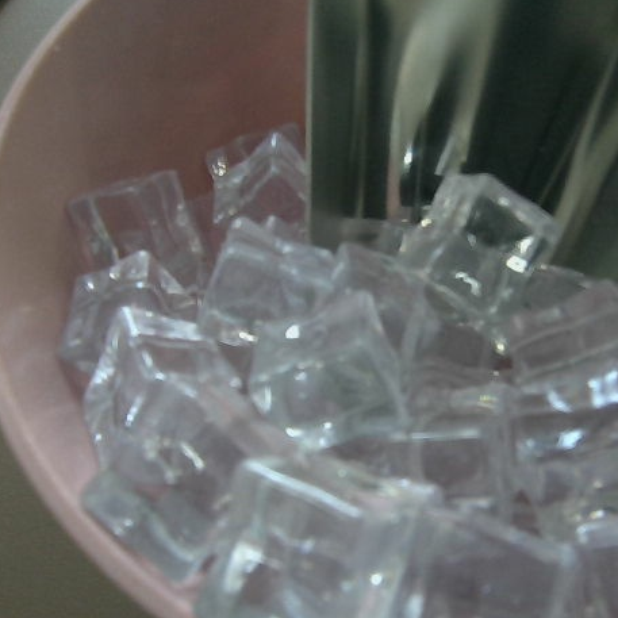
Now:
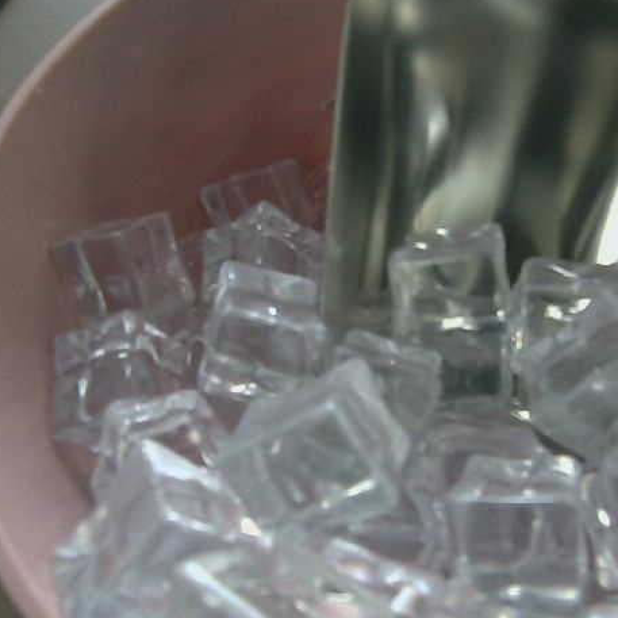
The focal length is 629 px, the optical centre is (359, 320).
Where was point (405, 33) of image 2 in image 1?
moved
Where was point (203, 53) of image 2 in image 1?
[198, 51]
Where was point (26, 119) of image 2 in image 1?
[24, 116]
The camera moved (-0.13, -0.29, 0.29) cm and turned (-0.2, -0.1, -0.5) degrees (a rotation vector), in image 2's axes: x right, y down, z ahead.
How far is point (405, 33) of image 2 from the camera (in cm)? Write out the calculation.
Same point in image 1: it moved, so can't triangulate
Estimated depth ~ 12.5 cm
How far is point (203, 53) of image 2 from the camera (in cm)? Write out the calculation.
Same point in image 1: (198, 51)
Lens distortion: small
With the camera's turn undone = (198, 51) rotated by (0.2, 0.1, 0.5) degrees = (201, 47)
Parallax in y = 47 - 53 = -6 px, too small to triangulate
Estimated depth ~ 17.3 cm
